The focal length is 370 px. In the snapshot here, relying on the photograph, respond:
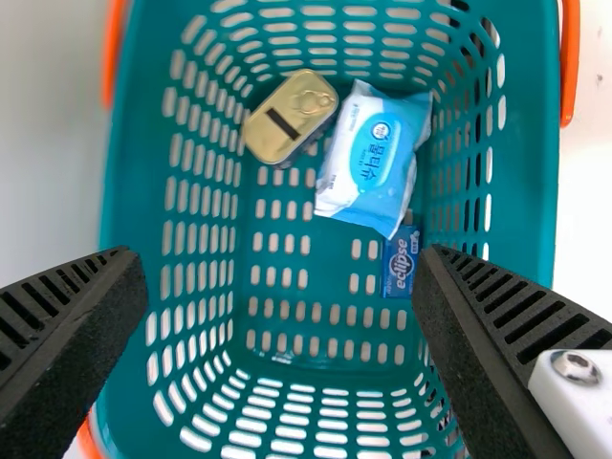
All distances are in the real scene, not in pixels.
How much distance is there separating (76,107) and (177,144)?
0.390ft

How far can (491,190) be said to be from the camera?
248 mm

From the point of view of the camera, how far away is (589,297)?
0.258 meters

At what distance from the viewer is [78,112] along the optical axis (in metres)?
0.328

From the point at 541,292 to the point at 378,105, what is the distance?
1.028ft

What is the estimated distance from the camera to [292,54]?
36.4cm

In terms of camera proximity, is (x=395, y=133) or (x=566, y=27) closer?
(x=566, y=27)

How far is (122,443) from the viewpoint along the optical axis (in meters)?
0.234

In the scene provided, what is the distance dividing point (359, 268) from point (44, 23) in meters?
0.380

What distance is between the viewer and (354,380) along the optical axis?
1.271 feet

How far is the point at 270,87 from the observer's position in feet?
1.328

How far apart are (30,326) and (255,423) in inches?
10.86

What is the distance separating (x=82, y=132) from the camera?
1.071ft

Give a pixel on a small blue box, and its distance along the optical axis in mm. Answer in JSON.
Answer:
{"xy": [401, 267], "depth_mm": 378}

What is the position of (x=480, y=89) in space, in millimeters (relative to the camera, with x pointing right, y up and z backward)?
(132, 101, -279)

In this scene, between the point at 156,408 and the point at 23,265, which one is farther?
the point at 23,265

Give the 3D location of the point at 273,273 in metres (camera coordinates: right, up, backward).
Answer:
(-0.036, -0.056, -0.416)

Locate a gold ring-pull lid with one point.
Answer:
(289, 117)

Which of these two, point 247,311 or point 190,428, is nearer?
point 190,428
